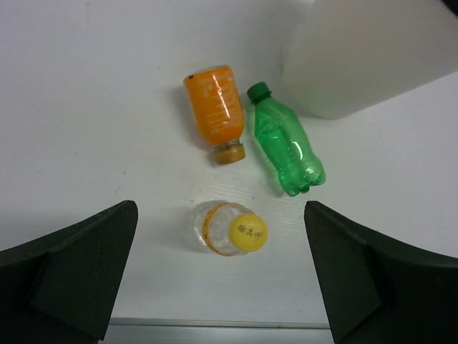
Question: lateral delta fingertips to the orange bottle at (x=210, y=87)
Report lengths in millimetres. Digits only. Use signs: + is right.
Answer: -18

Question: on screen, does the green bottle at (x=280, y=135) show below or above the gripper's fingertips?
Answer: Above

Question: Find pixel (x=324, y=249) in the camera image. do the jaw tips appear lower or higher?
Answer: Higher

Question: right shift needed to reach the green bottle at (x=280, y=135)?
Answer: Yes

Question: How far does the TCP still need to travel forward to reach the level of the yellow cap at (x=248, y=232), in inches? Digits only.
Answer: 1.1

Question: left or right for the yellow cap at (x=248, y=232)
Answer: right

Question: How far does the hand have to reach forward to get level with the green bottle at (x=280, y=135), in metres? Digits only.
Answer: 0.195

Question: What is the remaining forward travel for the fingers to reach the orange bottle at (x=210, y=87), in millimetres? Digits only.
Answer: 205

